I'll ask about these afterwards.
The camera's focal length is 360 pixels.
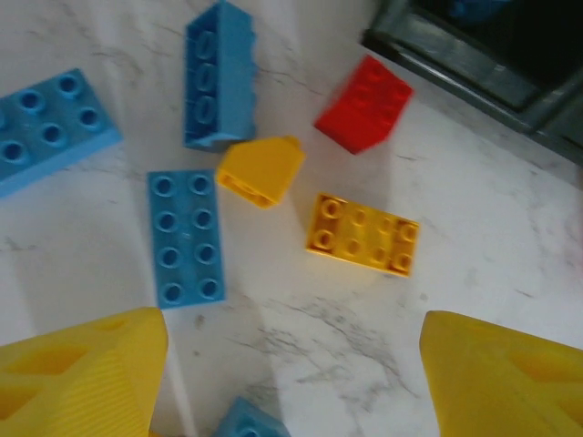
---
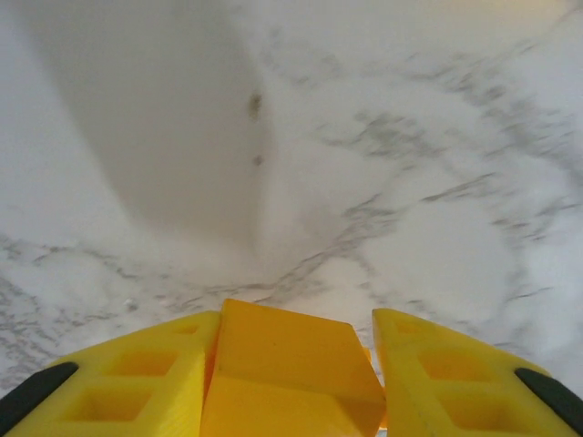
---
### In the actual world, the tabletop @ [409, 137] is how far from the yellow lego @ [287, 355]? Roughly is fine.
about 8 cm

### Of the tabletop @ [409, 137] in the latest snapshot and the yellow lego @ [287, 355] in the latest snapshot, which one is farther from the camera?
the tabletop

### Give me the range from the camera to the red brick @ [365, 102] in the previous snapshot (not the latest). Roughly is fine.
about 17 cm

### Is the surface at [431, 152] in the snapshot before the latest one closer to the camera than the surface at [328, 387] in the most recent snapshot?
no

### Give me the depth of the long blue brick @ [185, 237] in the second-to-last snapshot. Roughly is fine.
about 16 cm

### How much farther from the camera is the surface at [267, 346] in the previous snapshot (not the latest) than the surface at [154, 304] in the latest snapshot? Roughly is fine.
8 cm

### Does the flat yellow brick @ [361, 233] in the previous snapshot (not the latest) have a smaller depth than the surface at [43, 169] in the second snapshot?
no

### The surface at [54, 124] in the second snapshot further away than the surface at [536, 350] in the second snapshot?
no

